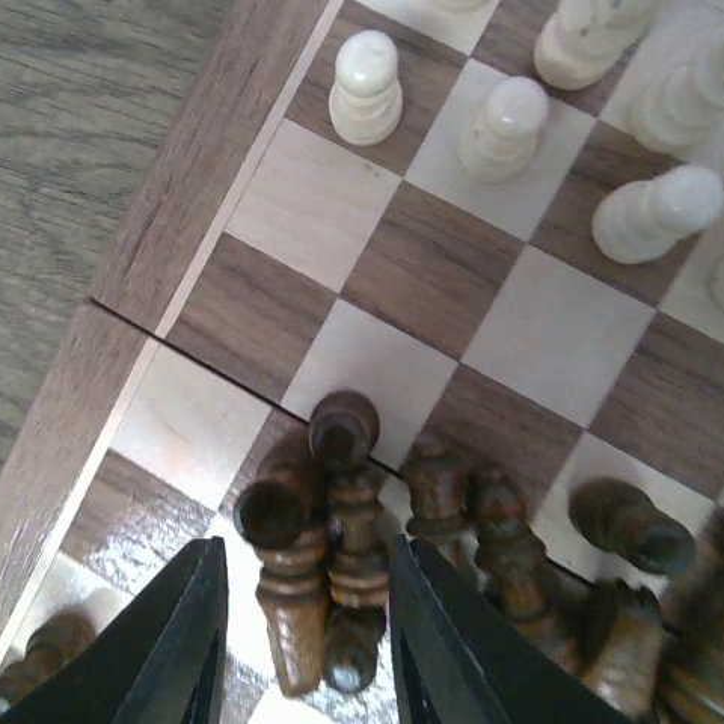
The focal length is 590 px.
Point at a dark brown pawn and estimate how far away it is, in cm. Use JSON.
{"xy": [613, 513], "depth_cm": 11.3}
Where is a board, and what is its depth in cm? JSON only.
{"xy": [291, 264], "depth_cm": 13.5}
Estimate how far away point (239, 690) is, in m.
0.141
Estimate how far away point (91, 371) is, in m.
0.142
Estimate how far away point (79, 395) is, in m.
0.143
